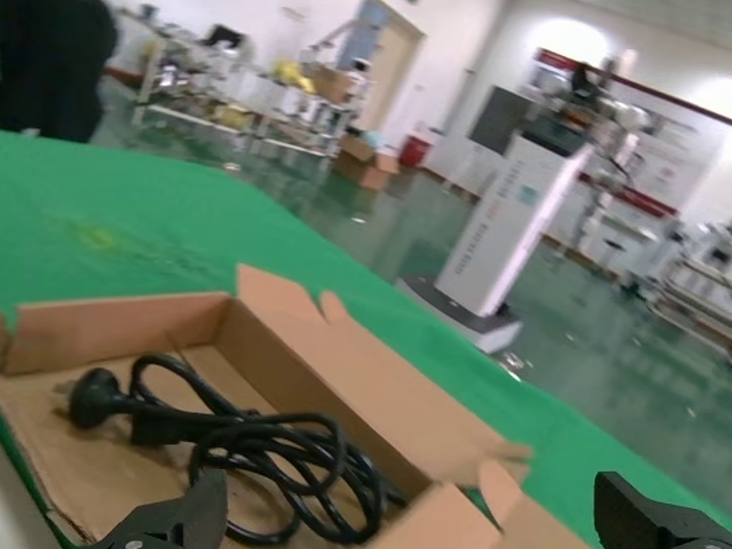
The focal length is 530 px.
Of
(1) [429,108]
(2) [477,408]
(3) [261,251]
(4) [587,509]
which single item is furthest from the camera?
(1) [429,108]

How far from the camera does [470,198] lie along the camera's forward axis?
6440 millimetres

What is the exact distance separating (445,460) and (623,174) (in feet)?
8.194

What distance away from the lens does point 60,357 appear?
36.2 cm

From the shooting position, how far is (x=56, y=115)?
2.034 meters

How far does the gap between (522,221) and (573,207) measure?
3192 millimetres

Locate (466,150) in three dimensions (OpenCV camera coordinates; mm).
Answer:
(1263, -1555, 6513)

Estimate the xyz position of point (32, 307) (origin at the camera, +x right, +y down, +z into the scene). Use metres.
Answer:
(-0.209, 0.021, 0.329)

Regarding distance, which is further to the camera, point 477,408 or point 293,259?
point 293,259

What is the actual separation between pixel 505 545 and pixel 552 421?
346 mm

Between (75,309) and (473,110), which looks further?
(473,110)

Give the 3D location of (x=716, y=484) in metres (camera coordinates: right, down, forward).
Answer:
(1.764, 1.055, 2.599)

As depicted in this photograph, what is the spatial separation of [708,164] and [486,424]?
6023mm

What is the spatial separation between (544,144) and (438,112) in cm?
458.2

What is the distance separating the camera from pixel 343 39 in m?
5.748

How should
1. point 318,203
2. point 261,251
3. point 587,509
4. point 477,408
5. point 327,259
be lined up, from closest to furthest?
1. point 587,509
2. point 477,408
3. point 261,251
4. point 327,259
5. point 318,203

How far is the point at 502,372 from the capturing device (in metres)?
0.718

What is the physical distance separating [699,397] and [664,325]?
5.367 feet

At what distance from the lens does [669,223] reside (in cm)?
548.2

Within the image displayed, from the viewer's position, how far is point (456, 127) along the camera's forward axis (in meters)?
6.673

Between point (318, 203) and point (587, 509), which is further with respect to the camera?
point (318, 203)

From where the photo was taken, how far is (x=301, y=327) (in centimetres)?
52.7

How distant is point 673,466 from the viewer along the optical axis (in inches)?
101.61
